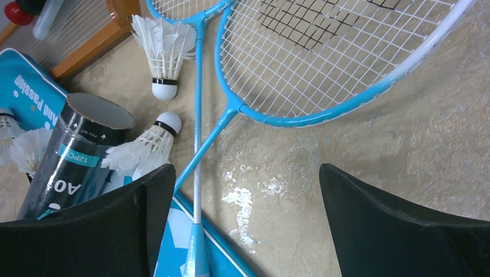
The white feather shuttlecock @ <141, 154>: still ahead of the fingertips after they advance 10 cm in the direction they face? Write 1 for yes and 0 for no.
Answer:
0
What direction, left or right, puts the gripper in line with the white feather shuttlecock @ <141, 154>?
Answer:
left
